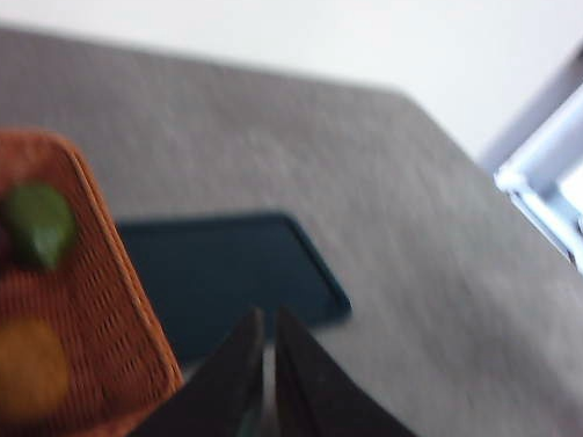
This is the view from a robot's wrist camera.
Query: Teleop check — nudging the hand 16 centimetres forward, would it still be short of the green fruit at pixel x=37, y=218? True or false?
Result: True.
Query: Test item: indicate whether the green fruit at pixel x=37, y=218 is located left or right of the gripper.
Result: Left.
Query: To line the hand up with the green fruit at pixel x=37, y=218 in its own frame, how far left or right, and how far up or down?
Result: Left by 18.1 centimetres, down by 8.9 centimetres.
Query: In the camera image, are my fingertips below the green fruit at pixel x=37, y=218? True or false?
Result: True.
